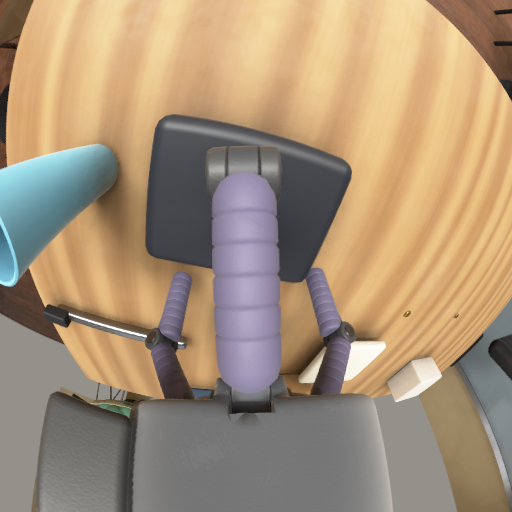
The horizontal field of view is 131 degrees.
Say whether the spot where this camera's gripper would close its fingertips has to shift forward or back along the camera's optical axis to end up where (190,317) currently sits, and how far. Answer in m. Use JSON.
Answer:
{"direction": "forward", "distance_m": 0.064}

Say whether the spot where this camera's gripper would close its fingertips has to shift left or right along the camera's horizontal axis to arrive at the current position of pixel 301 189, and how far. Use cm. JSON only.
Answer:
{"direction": "right", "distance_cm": 2.6}

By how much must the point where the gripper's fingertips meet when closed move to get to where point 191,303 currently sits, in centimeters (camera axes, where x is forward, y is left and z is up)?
(5.4, 5.1, -4.6)

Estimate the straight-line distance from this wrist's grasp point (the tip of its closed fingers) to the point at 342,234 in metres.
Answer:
0.075

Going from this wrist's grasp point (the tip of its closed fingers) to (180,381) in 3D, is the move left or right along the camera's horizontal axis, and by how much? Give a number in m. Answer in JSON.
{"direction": "left", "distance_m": 0.030}

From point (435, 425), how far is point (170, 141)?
2.568 m

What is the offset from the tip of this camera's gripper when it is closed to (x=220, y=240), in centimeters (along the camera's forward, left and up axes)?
(-9.1, 0.2, -0.1)

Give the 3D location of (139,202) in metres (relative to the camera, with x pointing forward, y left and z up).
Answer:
(0.133, 0.078, 0.036)

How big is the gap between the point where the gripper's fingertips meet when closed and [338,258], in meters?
0.080

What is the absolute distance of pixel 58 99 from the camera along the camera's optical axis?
0.082 meters

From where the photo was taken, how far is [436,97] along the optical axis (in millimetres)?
96

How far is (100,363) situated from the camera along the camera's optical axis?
0.253 m

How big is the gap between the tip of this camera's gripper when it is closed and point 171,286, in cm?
5.6

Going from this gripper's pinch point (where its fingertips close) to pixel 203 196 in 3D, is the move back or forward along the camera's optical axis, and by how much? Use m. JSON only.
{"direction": "back", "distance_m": 0.033}

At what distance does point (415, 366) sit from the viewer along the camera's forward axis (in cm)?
29.8

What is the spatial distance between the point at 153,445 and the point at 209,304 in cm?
15.8

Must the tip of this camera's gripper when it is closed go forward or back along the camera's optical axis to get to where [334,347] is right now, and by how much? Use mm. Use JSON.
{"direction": "back", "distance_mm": 27}

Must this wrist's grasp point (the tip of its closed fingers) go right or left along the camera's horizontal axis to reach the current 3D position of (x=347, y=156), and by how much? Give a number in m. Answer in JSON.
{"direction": "right", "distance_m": 0.064}

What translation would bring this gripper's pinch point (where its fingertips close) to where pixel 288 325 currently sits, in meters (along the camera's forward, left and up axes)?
(0.079, -0.037, -0.073)

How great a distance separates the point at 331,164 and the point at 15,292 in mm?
2511
